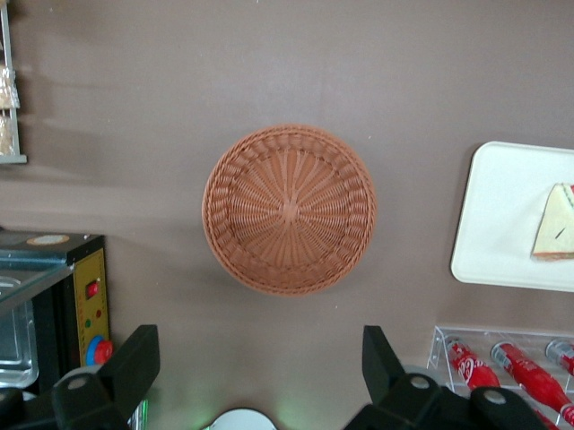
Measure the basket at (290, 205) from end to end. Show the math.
True size ~ 29.1 cm
Edges: (228, 271), (351, 149)
Size in pixels = sqrt((351 - 228)**2 + (271 - 149)**2) = 173 px
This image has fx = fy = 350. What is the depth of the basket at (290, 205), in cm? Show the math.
Depth = focal length * true size / size in pixels = 350 * 29.1 / 173 = 58.9 cm
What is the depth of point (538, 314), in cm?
69.2
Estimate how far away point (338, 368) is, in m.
0.71
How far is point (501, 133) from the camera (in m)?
0.62
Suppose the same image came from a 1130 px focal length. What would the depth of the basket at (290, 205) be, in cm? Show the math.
Depth = focal length * true size / size in pixels = 1130 * 29.1 / 173 = 190.1 cm
